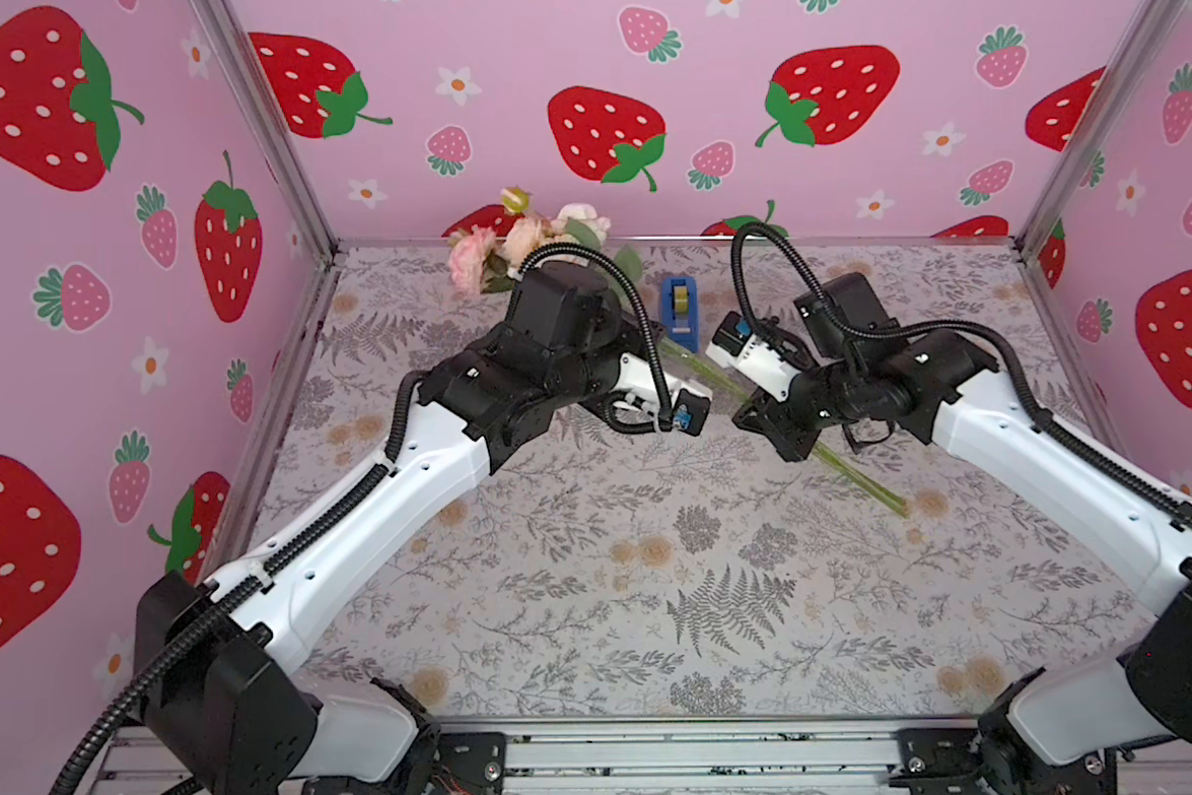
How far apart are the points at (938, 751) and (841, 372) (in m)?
0.43
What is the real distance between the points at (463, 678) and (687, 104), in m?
0.80
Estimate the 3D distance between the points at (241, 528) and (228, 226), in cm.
39.7
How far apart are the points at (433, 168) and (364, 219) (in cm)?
16.0
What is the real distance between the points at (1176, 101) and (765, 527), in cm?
74.9
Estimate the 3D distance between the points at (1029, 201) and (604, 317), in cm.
87.2
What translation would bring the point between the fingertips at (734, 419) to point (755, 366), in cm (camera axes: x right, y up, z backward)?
0.9, 6.4, 8.5
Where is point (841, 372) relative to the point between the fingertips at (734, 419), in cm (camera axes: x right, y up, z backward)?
7.7, 6.3, 14.2
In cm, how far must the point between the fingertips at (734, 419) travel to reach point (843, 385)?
17.6
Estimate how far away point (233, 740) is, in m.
0.39
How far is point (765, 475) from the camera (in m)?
0.96
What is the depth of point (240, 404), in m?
1.02
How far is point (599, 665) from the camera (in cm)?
82.1
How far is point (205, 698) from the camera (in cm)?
39.5
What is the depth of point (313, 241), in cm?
122.8
